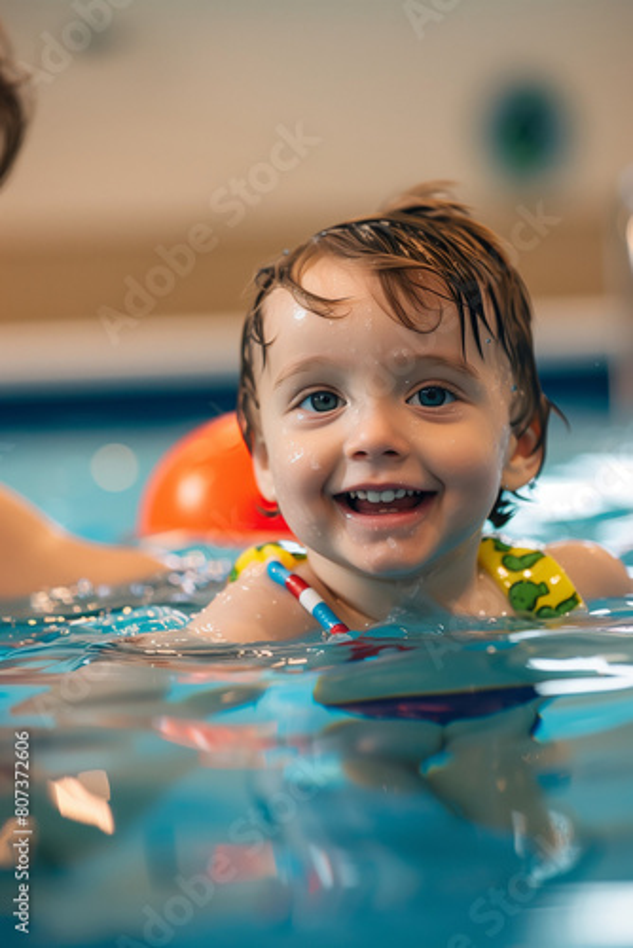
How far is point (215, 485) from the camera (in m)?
1.376
